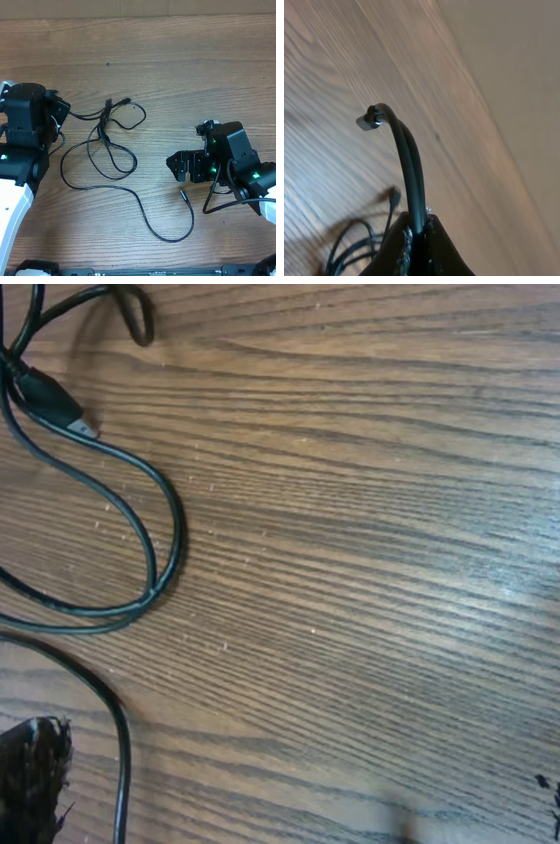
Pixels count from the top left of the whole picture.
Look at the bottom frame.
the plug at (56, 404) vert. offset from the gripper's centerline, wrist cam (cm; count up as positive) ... +3.7
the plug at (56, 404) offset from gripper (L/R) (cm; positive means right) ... -14.3
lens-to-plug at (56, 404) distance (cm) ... 26.5
